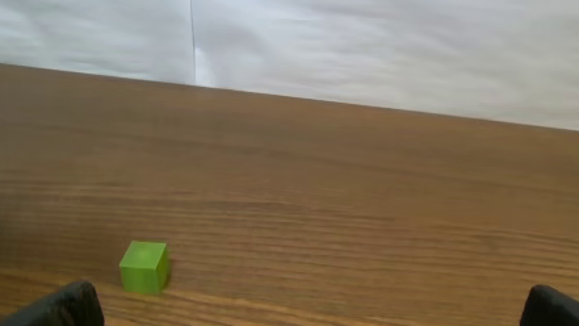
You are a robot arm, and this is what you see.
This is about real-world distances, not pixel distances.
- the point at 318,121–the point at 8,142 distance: 0.36 meters
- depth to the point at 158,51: 0.64 meters
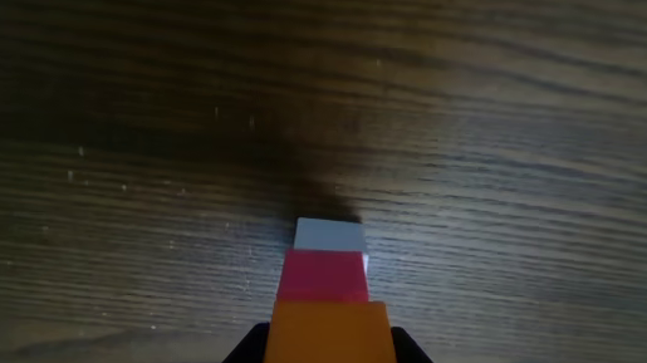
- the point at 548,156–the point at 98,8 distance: 0.17 meters
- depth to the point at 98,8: 0.14 meters
